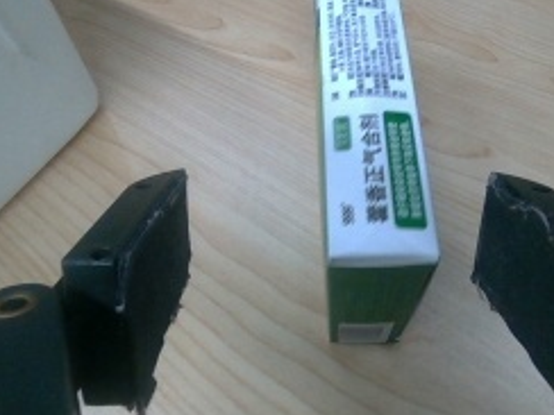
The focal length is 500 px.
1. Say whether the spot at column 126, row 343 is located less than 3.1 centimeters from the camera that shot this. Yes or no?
no
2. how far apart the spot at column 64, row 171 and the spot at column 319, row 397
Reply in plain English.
Roughly 16.4 centimeters in a straight line.
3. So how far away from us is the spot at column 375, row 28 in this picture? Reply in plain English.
Close to 15.3 centimeters.
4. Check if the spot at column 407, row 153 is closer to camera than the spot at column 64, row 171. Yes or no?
yes
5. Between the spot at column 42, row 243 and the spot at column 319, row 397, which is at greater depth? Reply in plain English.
The spot at column 42, row 243.
